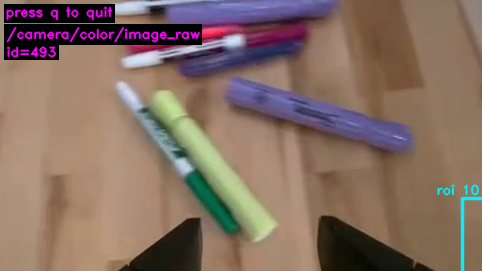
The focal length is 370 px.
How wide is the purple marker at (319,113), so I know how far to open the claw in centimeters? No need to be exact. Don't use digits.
Two centimetres
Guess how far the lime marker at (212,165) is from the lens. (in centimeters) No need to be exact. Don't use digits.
Twenty-three centimetres
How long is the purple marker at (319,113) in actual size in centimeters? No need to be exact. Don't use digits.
Twelve centimetres
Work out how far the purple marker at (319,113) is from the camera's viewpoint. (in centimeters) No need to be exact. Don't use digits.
Twenty-three centimetres
